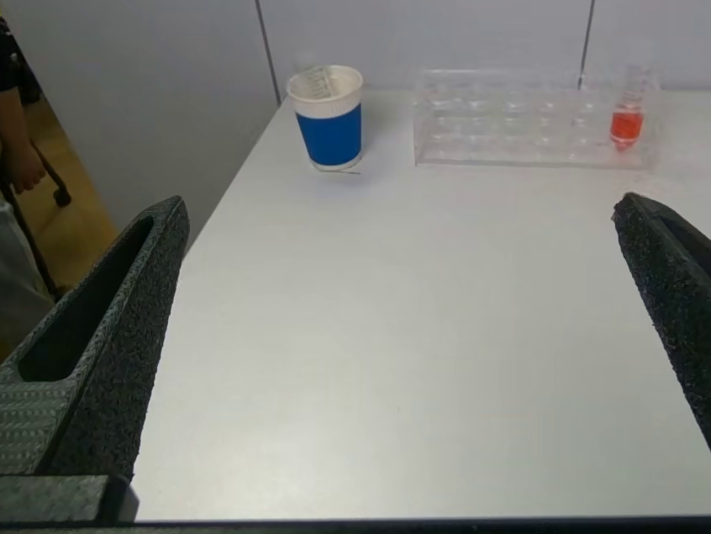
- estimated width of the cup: 6.7 centimetres.
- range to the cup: 55.2 centimetres.
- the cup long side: 11.0 centimetres.
